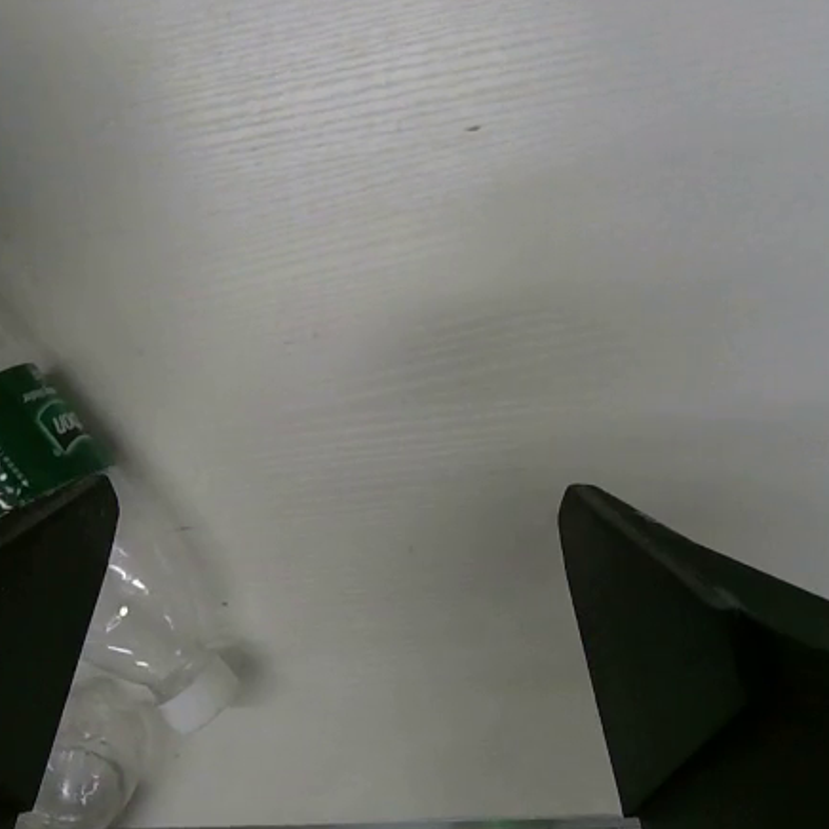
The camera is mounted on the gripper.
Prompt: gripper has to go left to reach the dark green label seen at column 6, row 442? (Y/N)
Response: Y

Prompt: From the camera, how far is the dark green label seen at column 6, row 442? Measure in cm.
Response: roughly 28.2 centimetres

